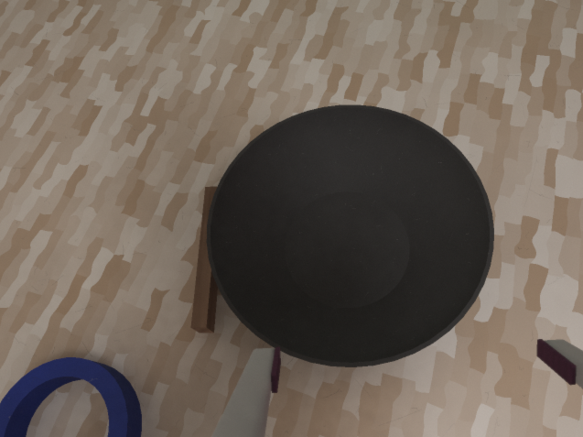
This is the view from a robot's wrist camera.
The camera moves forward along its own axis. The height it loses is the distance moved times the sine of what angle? 64°
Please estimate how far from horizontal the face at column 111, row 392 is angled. 0°
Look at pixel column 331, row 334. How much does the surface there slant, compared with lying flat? 46°
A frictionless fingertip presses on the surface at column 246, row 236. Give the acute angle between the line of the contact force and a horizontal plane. 44°
